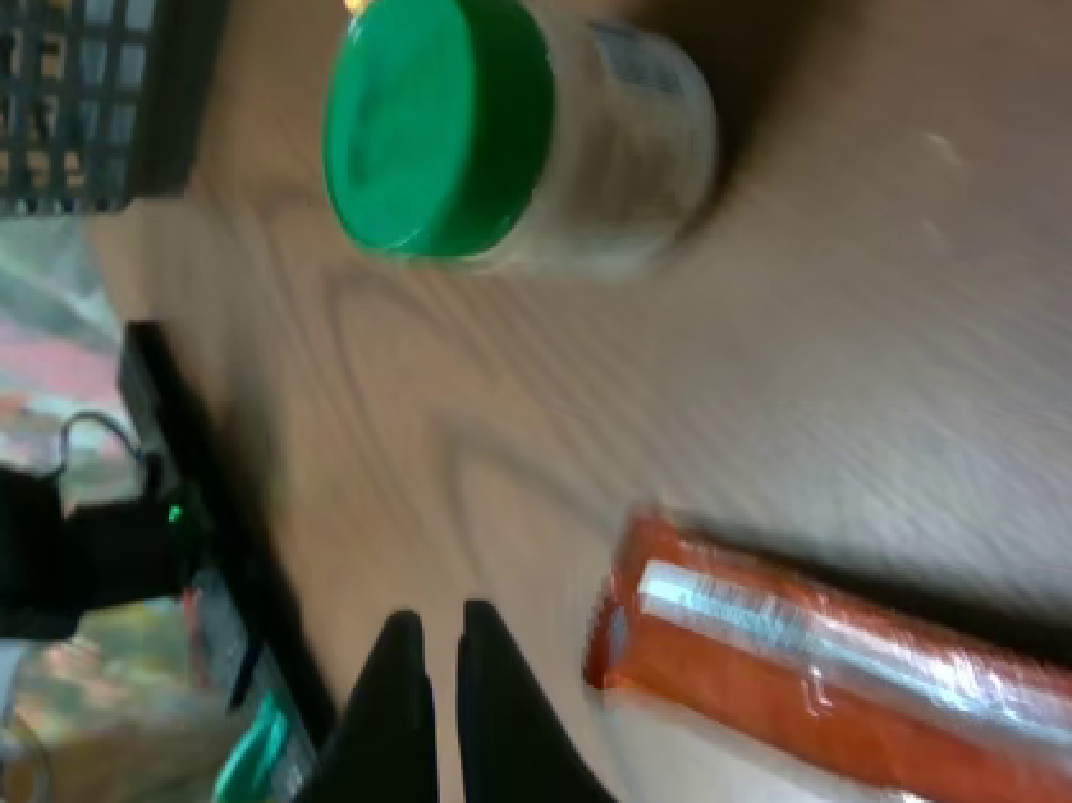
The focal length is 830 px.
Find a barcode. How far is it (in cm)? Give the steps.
Location: (638, 67)
Opposite edges: (595, 26), (660, 91)
Span in pixels = sqrt((660 - 595)^2 + (91 - 26)^2) = 92 px
True span: about 2.2 cm
Distance = focal length * true span / span in pixels = 830 * 2.2 / 92 = 19.8 cm
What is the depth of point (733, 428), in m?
0.216
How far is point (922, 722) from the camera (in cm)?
17.6
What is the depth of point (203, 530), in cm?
48.8
